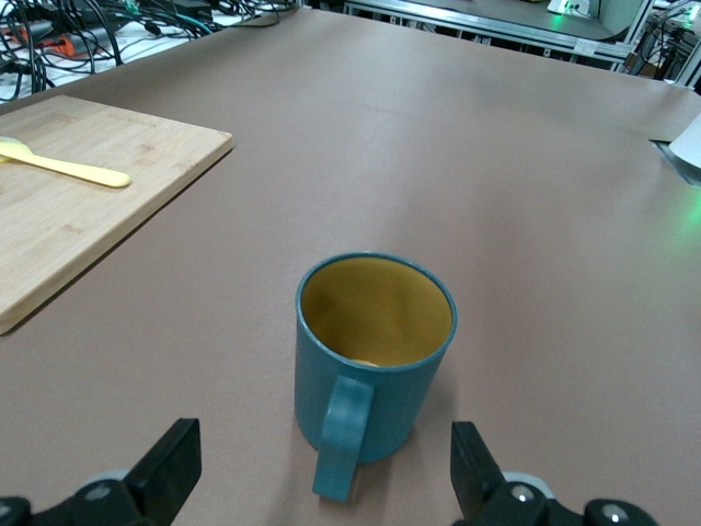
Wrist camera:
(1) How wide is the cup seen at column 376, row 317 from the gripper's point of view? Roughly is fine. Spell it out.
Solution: seventy millimetres
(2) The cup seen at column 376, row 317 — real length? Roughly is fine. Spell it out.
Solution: one hundred sixteen millimetres
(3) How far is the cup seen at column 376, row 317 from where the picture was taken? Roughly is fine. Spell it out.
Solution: two hundred sixty millimetres
